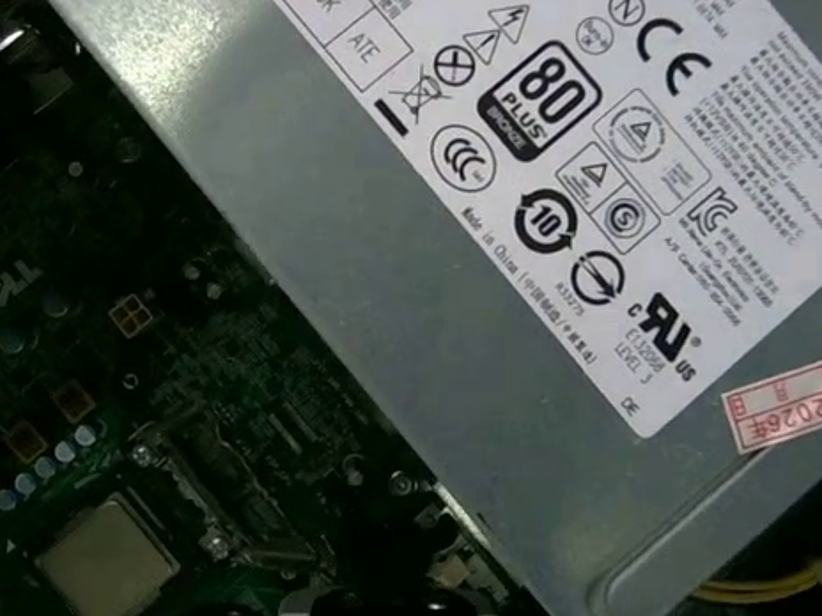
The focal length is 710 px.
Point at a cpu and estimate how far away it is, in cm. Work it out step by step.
Location: (103, 563)
Endpoints: (73, 520), (146, 609)
Apparent size = √((146 − 73)² + (609 − 520)²) = 115 px
Real size ≈ 3.4 cm
Depth = focal length × real size ÷ apparent size = 710 × 3.4 ÷ 115 = 21.0 cm
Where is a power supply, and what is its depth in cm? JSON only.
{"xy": [475, 181], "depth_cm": 7.5}
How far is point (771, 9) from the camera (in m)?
0.077
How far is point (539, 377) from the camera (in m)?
0.075
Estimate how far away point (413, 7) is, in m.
0.076
